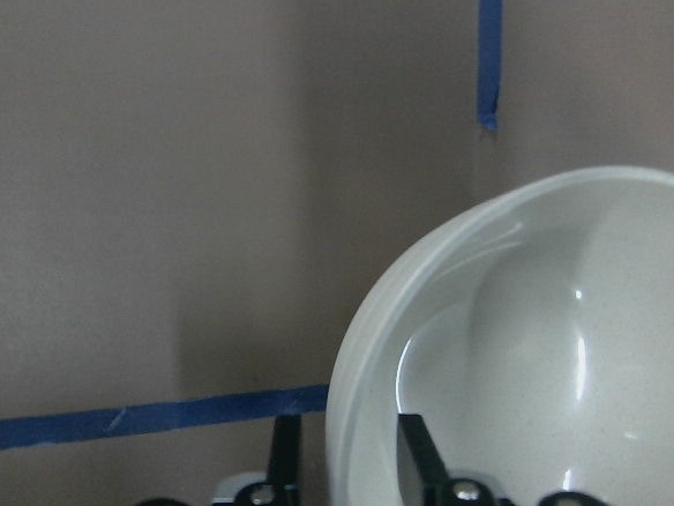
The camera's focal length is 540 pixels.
How far forward is the bowl at 536,345, measured from the fingertips along where the gripper points?

52 mm

Does the end effector need a leftward or rightward shift to align with the bowl at 536,345?

right

What up/down adjustment of the end effector, in its own frame, centers it on the bowl at 536,345?

16 mm up

